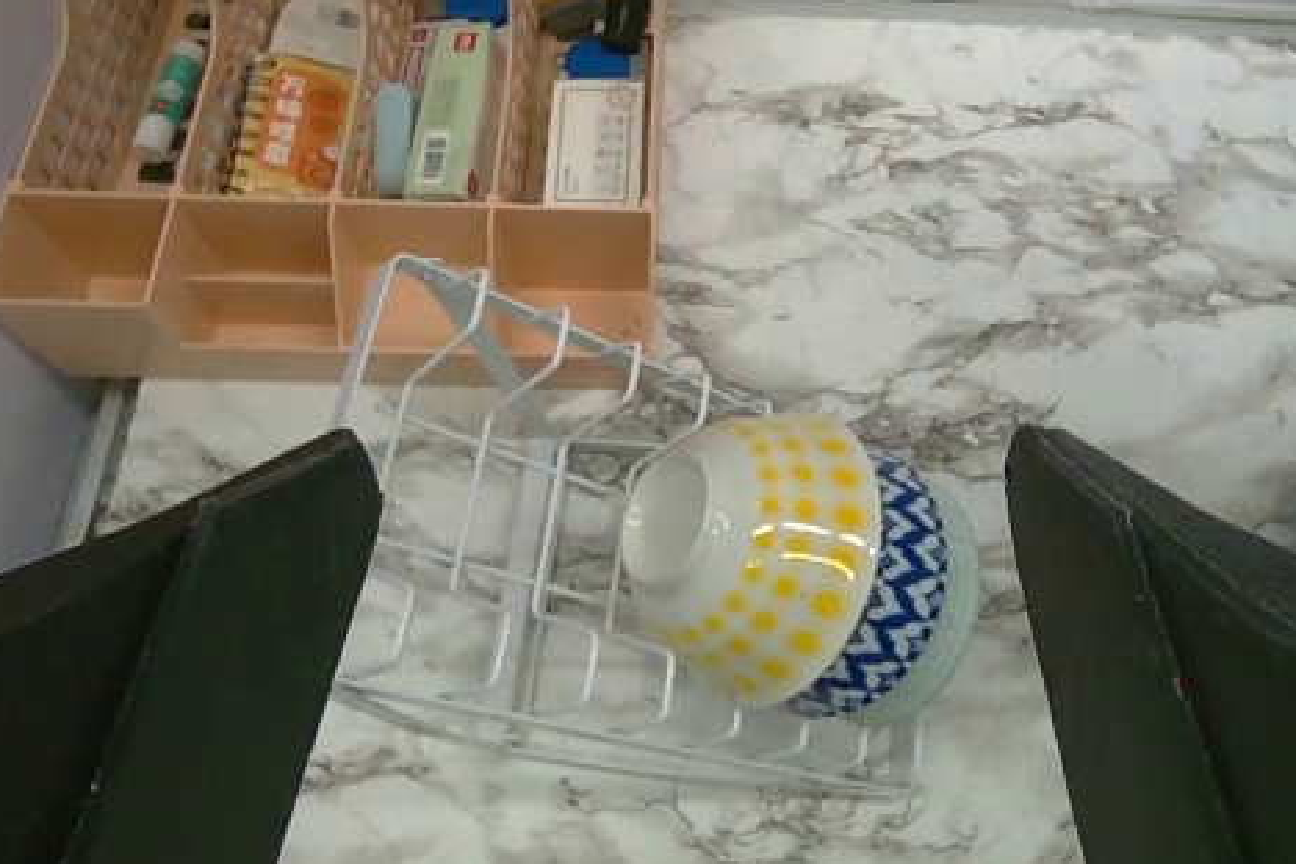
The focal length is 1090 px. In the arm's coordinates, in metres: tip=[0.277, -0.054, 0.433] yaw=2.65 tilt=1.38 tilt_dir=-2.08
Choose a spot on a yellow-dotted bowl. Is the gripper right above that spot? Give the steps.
Yellow-dotted bowl: at (754, 516)
Spot straight below the gripper: (676, 777)
Gap right in the image ≈ 0.026 m
Gap up in the image ≈ 0.068 m
Image right, in the arm's axes = (cos(yaw), sin(yaw)) = (cos(2.65), sin(2.65)) = (-0.882, 0.472)
Image up, in the arm's axes = (-sin(yaw), cos(yaw)) = (-0.472, -0.882)
Move = gap right × image right + gap up × image up = 0.026 × (-0.882, 0.472) + 0.068 × (-0.472, -0.882) = (-0.055, -0.048) m
Goal = tip + move = (0.277, -0.054) + (-0.055, -0.048) = (0.222, -0.102) m
Distance to move = √((-0.055)² + (-0.048)²) = 0.073 m
Lined up (within 0.02 m)? 0.073 ≥ 0.02, so no
